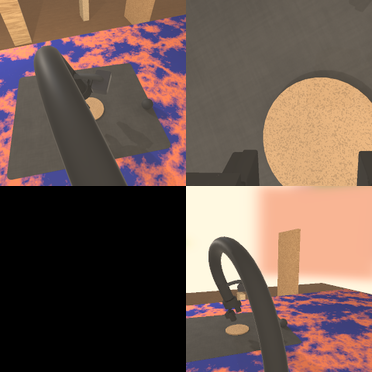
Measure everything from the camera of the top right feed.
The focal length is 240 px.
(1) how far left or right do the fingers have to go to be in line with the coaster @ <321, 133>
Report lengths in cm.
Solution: Just about 1.0 centimetres right.
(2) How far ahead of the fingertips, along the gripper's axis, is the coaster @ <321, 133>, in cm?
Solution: About 6.0 centimetres.
